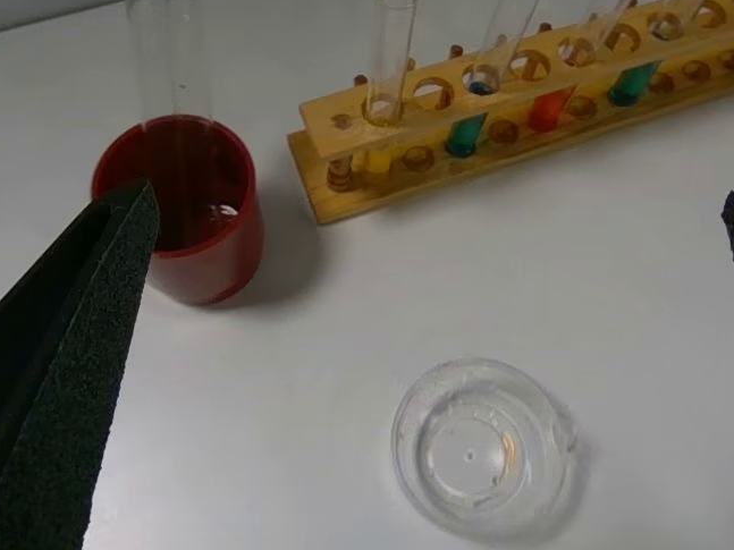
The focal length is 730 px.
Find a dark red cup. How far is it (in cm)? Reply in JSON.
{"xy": [179, 151], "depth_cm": 40.6}
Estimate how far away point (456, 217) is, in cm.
47.0
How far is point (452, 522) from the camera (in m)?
0.388
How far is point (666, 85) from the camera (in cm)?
50.8
